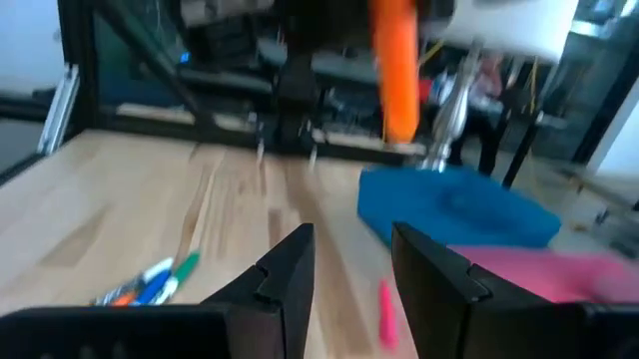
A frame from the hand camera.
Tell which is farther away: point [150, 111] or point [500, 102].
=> point [500, 102]
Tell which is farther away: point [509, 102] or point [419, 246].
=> point [509, 102]
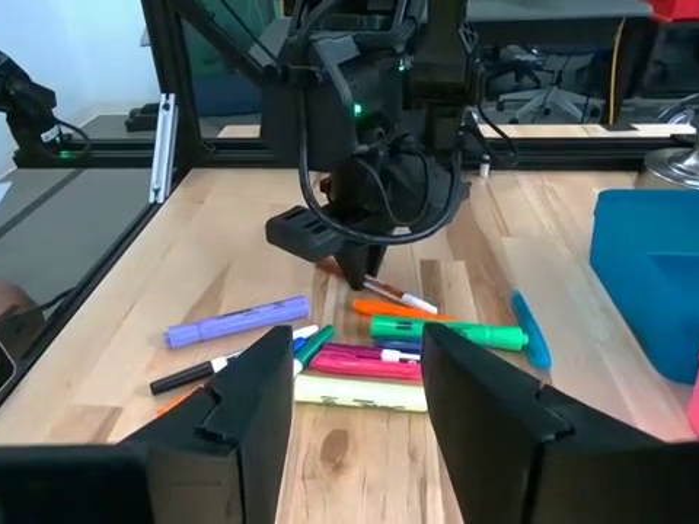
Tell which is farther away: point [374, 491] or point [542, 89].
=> point [542, 89]
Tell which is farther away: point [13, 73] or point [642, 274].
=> point [13, 73]
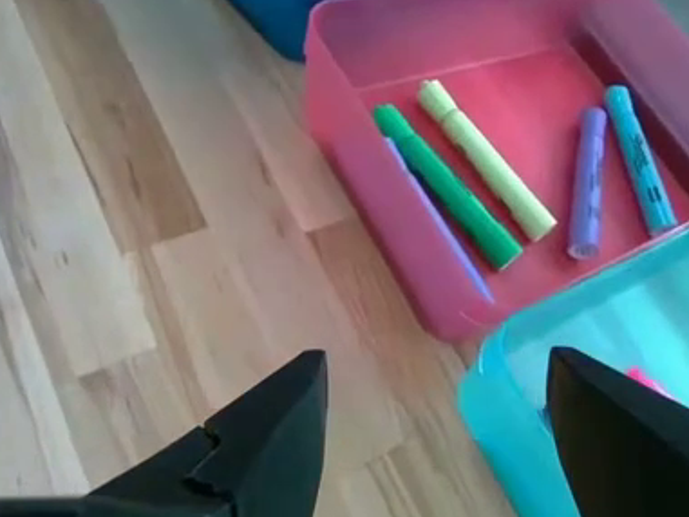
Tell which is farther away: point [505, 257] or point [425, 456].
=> point [505, 257]
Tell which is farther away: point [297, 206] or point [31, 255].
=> point [297, 206]
